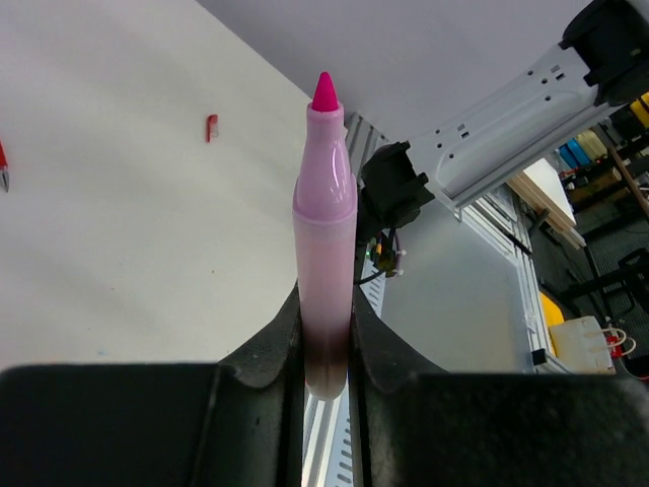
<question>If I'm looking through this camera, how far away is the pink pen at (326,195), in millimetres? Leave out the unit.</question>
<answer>83</answer>
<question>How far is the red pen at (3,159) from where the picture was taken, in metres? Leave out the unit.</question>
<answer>0.326</answer>
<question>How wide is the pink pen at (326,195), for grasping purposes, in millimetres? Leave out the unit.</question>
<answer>14</answer>
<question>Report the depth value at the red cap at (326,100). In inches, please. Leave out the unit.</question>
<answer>3.0</answer>
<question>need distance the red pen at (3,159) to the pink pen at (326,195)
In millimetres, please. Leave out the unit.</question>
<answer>369</answer>
